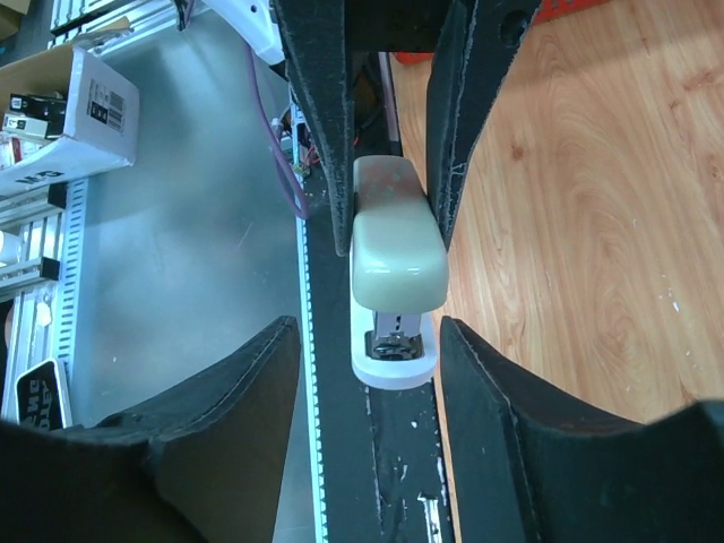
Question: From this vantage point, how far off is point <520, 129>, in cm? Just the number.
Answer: 48.3

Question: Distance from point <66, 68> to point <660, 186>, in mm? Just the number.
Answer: 730

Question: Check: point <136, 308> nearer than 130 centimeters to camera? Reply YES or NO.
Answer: YES

